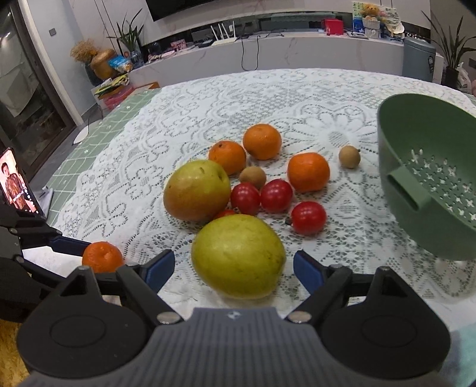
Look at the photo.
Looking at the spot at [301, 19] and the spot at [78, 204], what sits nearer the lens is the spot at [78, 204].
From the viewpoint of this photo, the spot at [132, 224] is 25.5 centimetres away.
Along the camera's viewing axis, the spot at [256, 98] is 39.5 centimetres out.
